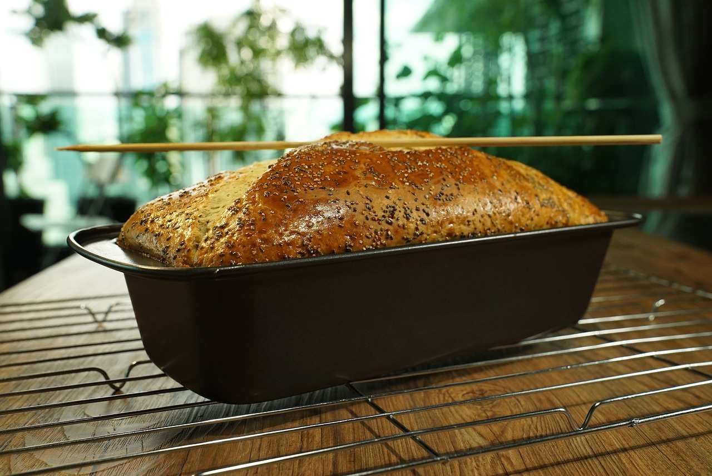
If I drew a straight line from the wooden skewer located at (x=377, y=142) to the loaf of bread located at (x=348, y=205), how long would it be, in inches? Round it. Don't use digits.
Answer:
three inches
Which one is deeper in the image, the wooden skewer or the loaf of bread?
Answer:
the wooden skewer
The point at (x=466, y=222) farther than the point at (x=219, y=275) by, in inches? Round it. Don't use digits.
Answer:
four inches
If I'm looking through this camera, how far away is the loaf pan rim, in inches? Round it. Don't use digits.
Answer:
thirteen inches
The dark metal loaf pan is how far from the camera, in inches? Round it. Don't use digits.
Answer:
fourteen inches
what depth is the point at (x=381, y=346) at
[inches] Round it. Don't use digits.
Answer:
fifteen inches
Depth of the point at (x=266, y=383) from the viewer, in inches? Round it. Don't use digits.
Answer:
fourteen inches
